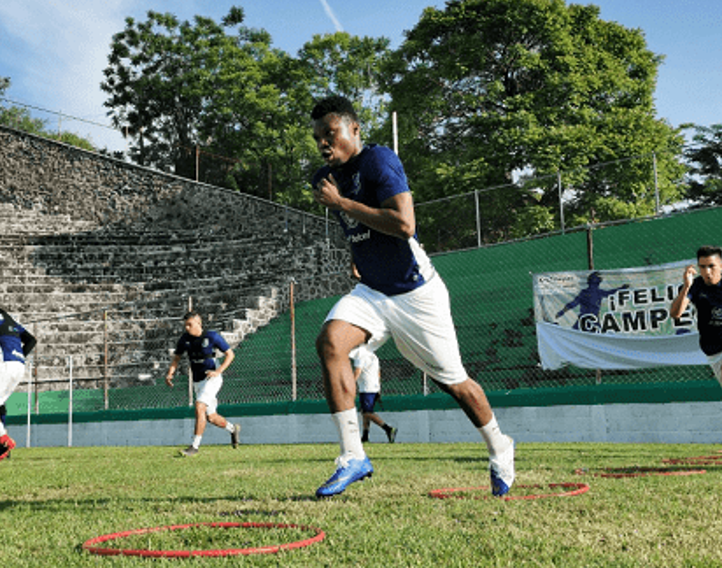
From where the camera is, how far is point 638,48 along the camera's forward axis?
3053cm

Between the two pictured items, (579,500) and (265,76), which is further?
(265,76)

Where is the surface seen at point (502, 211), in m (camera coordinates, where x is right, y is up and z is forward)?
(3.31, 1.71, 20.01)

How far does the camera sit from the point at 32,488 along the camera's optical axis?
625 centimetres

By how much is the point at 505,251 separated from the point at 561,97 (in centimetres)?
1275

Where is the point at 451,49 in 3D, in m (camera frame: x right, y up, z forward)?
(3.16, 8.21, 29.66)

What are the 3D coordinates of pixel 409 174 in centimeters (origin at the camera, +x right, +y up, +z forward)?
(168, 383, 2957)

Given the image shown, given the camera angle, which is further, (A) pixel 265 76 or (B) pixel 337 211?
(A) pixel 265 76

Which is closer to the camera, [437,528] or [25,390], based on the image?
[437,528]

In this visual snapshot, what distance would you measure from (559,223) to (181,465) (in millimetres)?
13038

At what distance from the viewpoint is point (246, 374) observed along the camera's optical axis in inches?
693

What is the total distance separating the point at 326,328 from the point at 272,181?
3289cm

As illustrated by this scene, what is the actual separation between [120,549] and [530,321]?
42.0ft

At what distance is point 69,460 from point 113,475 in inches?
156

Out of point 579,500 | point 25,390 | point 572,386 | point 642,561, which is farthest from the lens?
point 25,390

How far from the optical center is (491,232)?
19671 mm

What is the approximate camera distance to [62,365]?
20.7 meters

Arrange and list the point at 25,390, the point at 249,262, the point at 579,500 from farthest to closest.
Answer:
the point at 249,262
the point at 25,390
the point at 579,500

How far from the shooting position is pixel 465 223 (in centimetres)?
1978

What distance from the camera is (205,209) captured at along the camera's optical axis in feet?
105

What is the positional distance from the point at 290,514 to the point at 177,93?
3945cm

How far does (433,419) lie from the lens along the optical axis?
1386 centimetres

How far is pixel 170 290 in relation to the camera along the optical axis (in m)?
24.8
